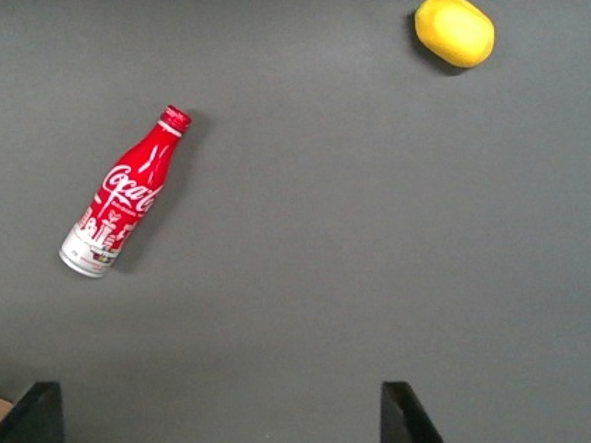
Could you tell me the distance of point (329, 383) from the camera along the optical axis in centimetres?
60.8

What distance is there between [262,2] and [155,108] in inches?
6.00

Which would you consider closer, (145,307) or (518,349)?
(145,307)

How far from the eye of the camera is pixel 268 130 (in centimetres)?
55.7

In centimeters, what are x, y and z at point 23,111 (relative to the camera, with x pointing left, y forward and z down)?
(28.1, 53.4, -11.4)

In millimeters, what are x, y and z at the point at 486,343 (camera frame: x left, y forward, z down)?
(-207, 614, 133)

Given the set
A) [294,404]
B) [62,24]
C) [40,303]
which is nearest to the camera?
[62,24]

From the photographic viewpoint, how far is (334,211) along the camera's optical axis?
0.577m

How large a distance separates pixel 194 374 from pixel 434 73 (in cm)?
40.8

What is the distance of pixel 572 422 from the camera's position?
0.637 m

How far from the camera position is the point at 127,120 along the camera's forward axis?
0.544 metres

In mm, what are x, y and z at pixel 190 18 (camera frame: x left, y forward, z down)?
(106, 532, -204)

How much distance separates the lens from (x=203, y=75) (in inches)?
21.37

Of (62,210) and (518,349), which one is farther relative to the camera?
(518,349)

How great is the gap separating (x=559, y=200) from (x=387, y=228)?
0.183 meters

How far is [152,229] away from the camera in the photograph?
0.565 meters

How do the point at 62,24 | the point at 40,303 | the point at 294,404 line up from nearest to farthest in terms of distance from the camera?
the point at 62,24, the point at 40,303, the point at 294,404

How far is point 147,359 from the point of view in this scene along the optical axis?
0.588m

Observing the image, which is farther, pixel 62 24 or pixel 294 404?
pixel 294 404

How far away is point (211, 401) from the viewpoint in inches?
23.68

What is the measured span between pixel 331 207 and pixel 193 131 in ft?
0.538

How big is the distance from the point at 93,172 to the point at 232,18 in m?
0.213

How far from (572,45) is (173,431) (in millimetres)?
589
